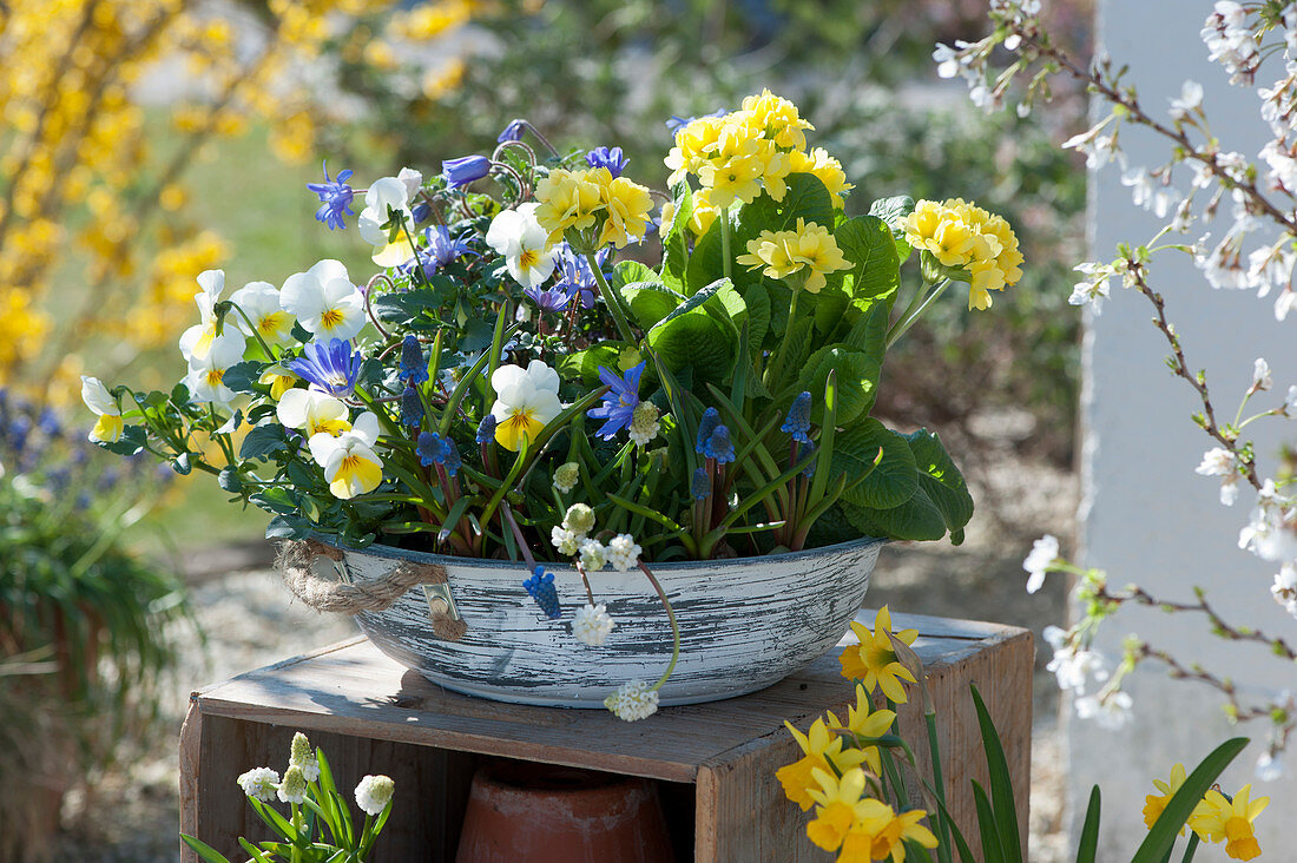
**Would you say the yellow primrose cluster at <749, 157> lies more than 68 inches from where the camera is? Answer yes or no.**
No.

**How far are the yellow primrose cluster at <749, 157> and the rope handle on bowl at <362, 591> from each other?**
Around 12.2 inches.

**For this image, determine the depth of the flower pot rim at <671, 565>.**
About 41.8 inches from the camera.

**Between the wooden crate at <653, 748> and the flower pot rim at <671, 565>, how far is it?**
Looks like 3.9 inches.

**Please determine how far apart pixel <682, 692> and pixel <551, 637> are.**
3.5 inches or so.

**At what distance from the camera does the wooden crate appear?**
Its depth is about 42.2 inches.

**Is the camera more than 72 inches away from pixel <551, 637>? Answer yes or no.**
No.

